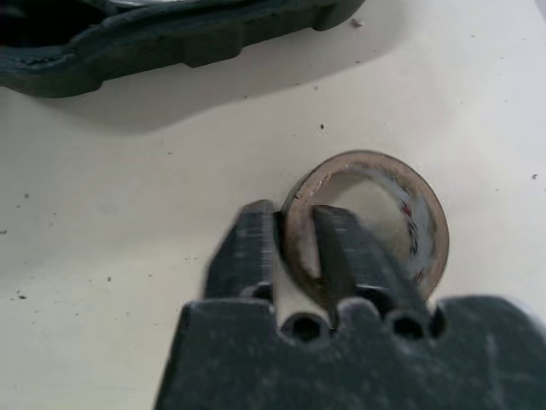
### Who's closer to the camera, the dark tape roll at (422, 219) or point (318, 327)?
Point (318, 327)

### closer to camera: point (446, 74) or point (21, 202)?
Point (21, 202)

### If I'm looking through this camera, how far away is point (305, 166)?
4.5 inches

